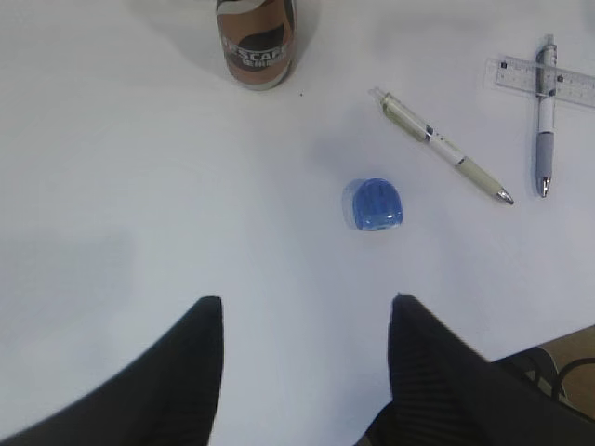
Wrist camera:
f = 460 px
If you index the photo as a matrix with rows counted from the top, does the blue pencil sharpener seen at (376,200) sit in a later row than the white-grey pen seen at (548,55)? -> yes
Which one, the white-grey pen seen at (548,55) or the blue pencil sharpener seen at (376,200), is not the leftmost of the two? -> the white-grey pen
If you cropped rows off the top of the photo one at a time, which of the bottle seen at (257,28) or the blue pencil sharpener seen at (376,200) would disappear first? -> the bottle
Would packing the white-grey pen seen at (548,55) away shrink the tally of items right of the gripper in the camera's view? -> yes
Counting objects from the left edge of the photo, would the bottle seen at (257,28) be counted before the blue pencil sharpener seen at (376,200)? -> yes
